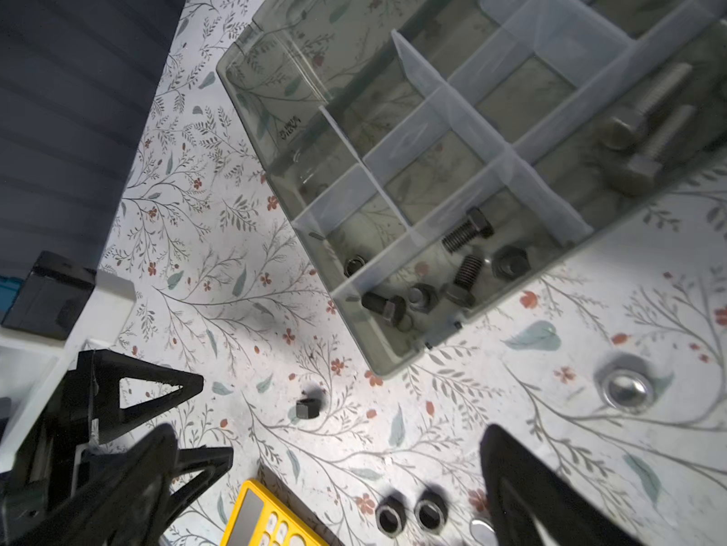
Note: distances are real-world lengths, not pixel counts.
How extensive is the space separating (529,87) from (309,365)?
0.28 m

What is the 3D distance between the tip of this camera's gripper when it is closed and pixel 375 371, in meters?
0.12

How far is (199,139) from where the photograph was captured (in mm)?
378

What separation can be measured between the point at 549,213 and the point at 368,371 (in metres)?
0.17

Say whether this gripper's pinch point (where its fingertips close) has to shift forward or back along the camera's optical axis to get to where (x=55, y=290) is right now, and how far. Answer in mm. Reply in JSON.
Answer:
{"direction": "forward", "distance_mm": 31}

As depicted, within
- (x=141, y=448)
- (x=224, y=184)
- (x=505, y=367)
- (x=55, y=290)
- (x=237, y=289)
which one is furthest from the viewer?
(x=224, y=184)

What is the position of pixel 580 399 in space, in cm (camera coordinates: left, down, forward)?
(-13.9, 7.7, 21.8)

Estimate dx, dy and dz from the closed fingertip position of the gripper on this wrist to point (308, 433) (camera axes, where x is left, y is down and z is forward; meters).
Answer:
(0.040, 0.090, 0.187)

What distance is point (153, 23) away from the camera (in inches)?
17.99

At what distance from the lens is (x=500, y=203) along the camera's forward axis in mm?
245

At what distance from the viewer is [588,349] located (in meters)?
0.22

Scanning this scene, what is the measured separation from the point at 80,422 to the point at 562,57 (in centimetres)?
37.6

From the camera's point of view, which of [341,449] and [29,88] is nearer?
[341,449]

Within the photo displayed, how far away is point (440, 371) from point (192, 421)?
0.28 metres

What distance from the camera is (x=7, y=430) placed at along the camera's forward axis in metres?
0.13

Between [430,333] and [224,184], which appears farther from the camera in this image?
[224,184]

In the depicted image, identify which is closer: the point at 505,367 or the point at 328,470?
the point at 505,367

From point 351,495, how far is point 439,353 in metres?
0.14

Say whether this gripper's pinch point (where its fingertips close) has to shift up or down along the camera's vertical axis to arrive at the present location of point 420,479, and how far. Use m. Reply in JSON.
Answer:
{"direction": "down", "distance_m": 0.100}

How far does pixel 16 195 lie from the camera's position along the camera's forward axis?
1.239 feet

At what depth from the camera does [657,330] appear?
0.21 m

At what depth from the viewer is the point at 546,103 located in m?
0.24

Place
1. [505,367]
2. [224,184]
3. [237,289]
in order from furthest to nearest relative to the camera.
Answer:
1. [224,184]
2. [237,289]
3. [505,367]

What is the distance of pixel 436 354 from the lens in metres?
0.25

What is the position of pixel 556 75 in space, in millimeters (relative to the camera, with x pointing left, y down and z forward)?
(-140, -136, 240)

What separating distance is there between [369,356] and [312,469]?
13.2cm

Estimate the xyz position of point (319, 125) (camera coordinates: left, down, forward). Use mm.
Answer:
(41, -122, 265)
